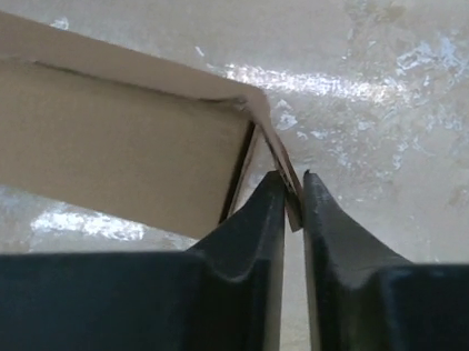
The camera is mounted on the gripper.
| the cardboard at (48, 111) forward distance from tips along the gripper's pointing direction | 25 millimeters |
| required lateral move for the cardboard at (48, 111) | left |
